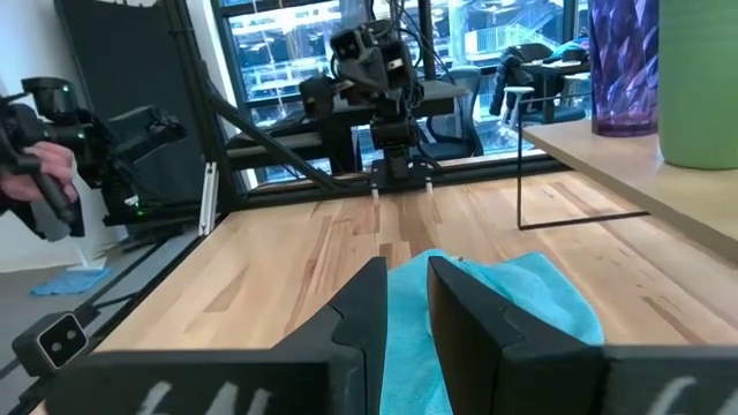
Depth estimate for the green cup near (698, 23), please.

Approximately 23.8 cm.

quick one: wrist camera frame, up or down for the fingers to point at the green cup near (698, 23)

Up.

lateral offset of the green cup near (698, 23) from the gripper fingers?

Right: 19.6 cm.

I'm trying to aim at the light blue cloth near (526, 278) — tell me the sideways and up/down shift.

Right: 13.9 cm, down: 14.1 cm.

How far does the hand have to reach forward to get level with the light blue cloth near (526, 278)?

Approximately 22.8 cm.

